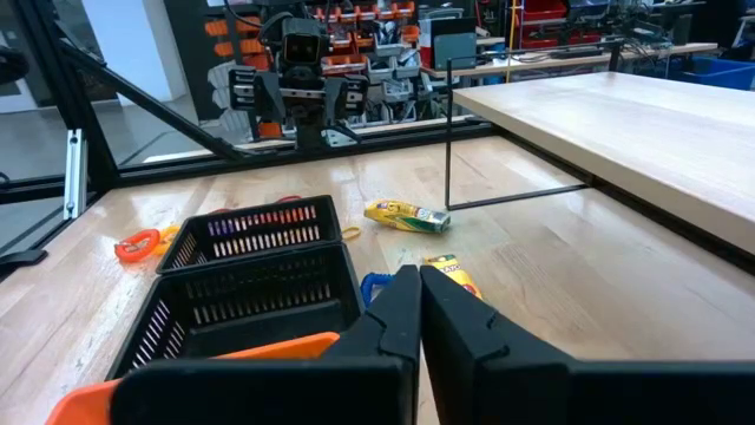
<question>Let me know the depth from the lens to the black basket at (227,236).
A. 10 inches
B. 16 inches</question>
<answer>B.</answer>
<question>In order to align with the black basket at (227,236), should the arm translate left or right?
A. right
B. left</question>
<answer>B.</answer>
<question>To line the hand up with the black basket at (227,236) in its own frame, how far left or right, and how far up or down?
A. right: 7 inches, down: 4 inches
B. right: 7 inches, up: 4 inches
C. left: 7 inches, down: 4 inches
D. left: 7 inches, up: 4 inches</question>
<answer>C.</answer>
